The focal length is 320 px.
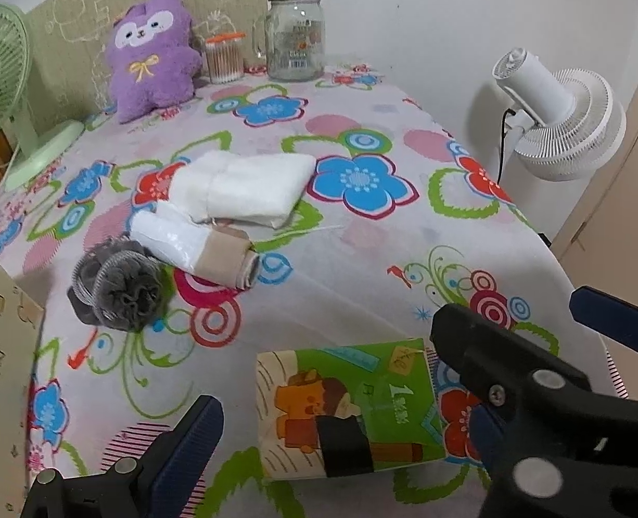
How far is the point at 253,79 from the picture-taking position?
1.400 feet

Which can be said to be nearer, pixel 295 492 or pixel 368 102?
pixel 295 492

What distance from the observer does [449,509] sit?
0.319ft

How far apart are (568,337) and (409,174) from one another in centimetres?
17.0

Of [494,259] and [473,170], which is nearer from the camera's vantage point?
[494,259]

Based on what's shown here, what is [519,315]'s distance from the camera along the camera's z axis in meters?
0.161

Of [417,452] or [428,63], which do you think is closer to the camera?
[417,452]

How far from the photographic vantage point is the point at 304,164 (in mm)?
222

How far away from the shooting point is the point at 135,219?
18.7 cm

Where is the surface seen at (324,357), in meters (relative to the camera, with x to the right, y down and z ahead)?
(0.002, 0.039, 0.123)

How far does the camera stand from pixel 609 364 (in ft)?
0.437

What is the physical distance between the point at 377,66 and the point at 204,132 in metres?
0.402

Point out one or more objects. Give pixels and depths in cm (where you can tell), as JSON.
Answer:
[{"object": "folded white cloth", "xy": [244, 186], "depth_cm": 19.4}, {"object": "purple plush", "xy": [151, 54]}, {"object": "green tissue pack", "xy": [348, 410], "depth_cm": 10.9}, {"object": "flowered tablecloth", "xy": [393, 270], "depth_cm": 18.2}, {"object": "grey bath pouf", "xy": [117, 288], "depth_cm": 13.9}]

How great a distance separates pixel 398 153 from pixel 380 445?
24.0 centimetres

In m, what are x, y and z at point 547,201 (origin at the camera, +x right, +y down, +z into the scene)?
(0.803, -0.244, 0.923)

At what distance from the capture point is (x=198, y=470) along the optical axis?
78mm

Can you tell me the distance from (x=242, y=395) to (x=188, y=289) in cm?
7.3

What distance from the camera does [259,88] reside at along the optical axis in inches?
15.64
